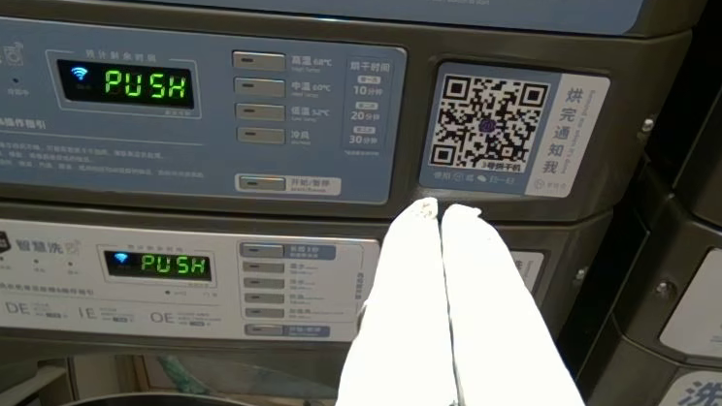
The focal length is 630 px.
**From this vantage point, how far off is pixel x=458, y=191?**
Approximately 0.418 metres

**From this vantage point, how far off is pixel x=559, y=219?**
Approximately 0.435 metres

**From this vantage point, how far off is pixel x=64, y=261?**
Approximately 0.435 metres

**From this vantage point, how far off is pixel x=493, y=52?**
Approximately 0.357 metres

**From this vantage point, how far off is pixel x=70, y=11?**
Approximately 0.333 metres

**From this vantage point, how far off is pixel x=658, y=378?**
Approximately 0.537 metres

